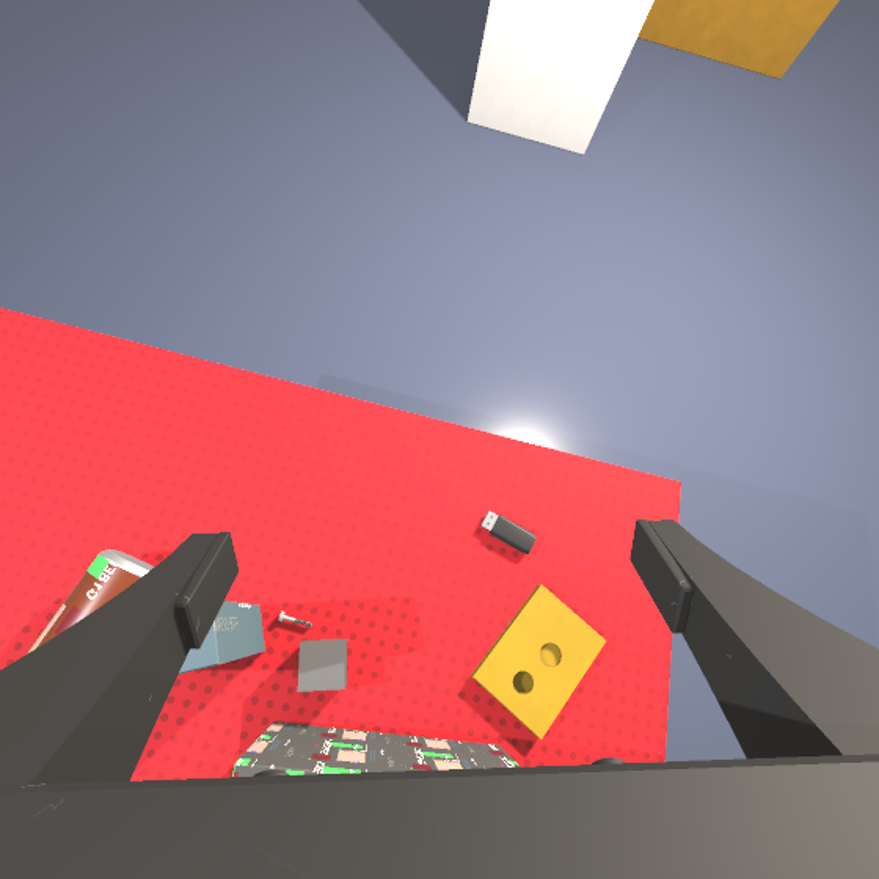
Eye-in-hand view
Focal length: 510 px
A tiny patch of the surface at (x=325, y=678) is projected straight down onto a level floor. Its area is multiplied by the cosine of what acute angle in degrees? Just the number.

0

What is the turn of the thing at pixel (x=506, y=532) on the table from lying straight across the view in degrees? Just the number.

29

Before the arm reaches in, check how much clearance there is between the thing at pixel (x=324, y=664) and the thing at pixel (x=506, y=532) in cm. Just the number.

13.2

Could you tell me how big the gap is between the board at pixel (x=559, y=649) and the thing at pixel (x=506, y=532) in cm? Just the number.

2.5

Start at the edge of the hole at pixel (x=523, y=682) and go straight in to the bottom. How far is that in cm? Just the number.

0.9

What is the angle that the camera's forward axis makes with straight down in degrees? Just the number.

20

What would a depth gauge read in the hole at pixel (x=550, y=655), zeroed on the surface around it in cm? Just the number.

0.4

